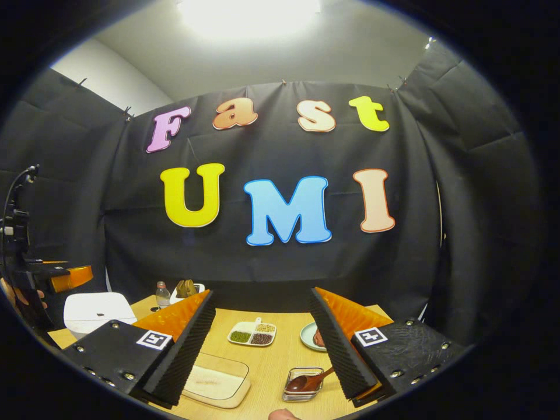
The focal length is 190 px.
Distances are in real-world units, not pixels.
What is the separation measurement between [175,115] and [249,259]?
1010 millimetres

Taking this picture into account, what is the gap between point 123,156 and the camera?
2.772 feet

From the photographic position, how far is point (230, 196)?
2.556 ft

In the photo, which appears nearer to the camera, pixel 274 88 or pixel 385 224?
pixel 385 224

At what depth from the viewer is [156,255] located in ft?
2.478

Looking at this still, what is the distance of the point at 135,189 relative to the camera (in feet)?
2.633

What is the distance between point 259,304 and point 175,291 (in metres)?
0.353

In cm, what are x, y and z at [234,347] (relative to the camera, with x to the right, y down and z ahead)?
(-12.8, 49.8, 43.5)

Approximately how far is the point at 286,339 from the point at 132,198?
1.058 metres

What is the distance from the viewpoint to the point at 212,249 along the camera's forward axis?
2.462 ft

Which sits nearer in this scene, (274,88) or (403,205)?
(403,205)

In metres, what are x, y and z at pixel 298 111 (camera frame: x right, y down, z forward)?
(0.107, -0.566, 0.837)

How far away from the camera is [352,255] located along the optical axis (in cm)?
70.7

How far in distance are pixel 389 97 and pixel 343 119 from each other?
1.628 ft

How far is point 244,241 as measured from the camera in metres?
0.747

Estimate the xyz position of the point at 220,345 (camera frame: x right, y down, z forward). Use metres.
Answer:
(-0.176, 0.501, 0.437)

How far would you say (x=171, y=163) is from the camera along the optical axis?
0.820 metres

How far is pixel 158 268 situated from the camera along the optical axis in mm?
746

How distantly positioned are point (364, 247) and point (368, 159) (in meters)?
0.438

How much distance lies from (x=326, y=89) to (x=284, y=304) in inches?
50.55
